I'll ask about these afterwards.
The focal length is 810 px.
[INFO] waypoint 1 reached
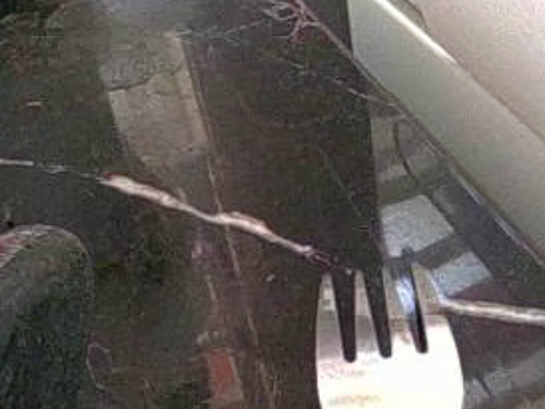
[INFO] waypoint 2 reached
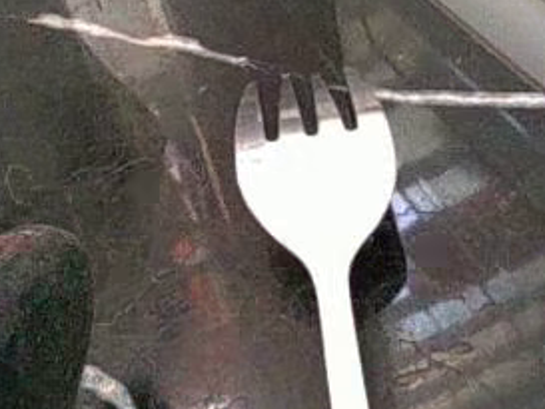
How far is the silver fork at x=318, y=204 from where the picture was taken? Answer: 12 centimeters
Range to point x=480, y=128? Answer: 14 centimeters
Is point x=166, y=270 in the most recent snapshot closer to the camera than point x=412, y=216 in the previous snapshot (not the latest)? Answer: Yes
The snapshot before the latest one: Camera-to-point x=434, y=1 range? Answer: 28 centimeters
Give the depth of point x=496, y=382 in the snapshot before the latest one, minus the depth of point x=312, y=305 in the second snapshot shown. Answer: 3 centimeters
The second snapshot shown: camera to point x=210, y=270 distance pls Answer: 13 centimeters
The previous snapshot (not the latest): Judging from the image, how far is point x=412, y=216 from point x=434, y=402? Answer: 6 centimeters
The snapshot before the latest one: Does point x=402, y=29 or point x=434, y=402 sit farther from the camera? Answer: Point x=402, y=29
